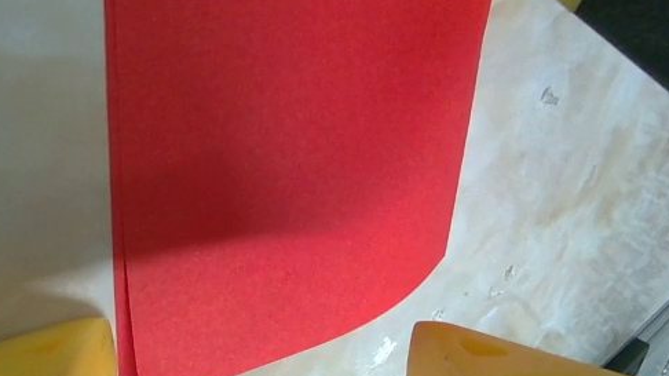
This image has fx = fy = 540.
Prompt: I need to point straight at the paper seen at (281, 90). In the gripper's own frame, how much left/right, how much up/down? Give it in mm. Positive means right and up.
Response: 3, 38

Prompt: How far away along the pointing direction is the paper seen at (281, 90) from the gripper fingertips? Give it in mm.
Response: 24

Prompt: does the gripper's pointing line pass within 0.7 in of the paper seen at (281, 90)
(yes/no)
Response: No.

